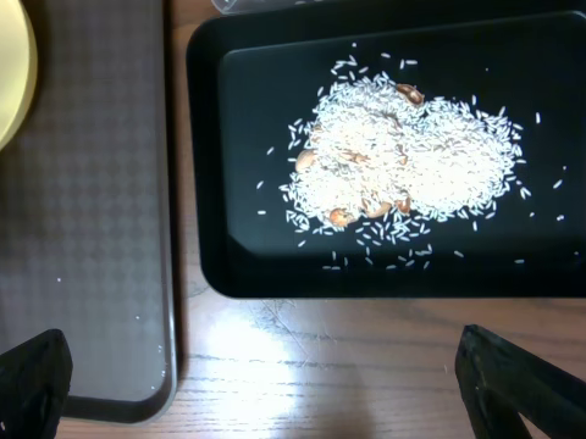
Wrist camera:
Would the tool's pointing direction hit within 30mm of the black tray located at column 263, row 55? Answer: No
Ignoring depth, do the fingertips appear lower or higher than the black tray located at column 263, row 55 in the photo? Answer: Lower
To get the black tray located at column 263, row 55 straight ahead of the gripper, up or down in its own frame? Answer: Up
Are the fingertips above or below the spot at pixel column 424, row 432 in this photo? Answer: Above
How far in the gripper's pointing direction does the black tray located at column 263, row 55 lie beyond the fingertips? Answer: 237mm
